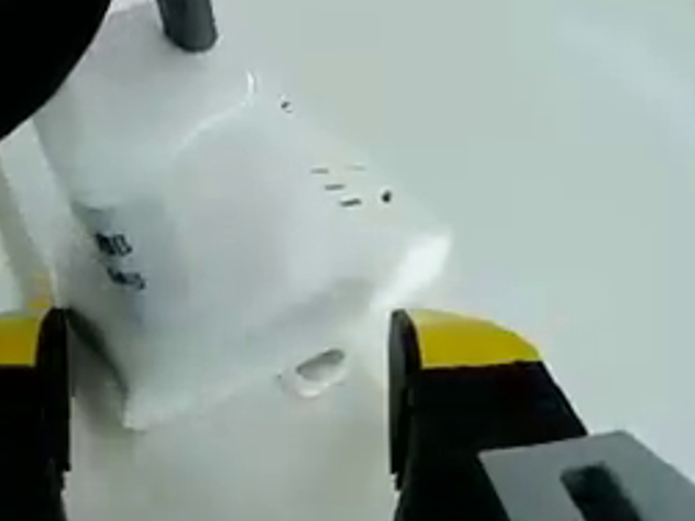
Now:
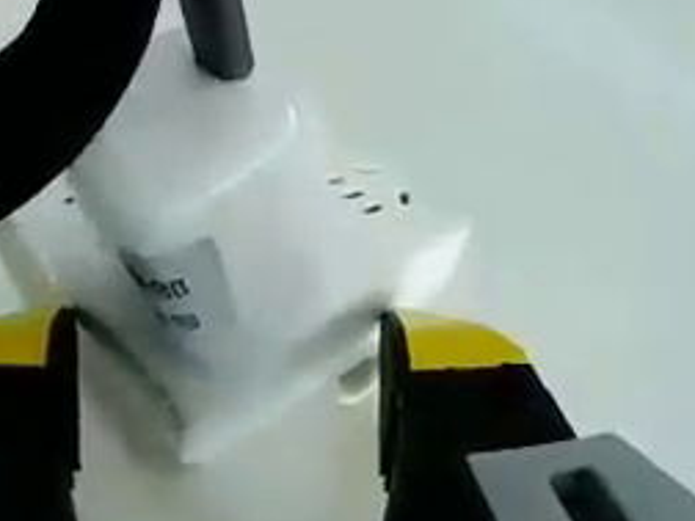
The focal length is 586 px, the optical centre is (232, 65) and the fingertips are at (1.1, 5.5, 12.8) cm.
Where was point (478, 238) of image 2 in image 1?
[462, 241]
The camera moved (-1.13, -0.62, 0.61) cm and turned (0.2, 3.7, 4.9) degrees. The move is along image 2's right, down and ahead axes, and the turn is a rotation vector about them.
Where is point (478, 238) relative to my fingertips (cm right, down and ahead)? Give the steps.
Same point in image 1: (462, 241)
Lens distortion: significant, but it mostly cancels in the depth
Without the rotation = (462, 241) rotated by (-0.2, -3.7, -4.9) degrees = (433, 221)
Disparity in x = 433 - 478 = -45 px
Pixels from centre = 433 - 232 = 201 px
Depth = (focal length * move right - pixels from centre * move ahead) / disparity = (586 * (-1.13) - 201 * 0.61) / (-45) = (-662.18 - 122.61) / (-45) = -784.79 / (-45) = 17.4 cm
Right of the camera: about 8.1 cm
Down from the camera: about 5.7 cm
From the fingertips = (right, down, depth) - fingertips = (8.1, 5.7, 17.4) - (1.1, 5.5, 12.8) = (7.0, 0.2, 4.6) cm
Between the fingers? no
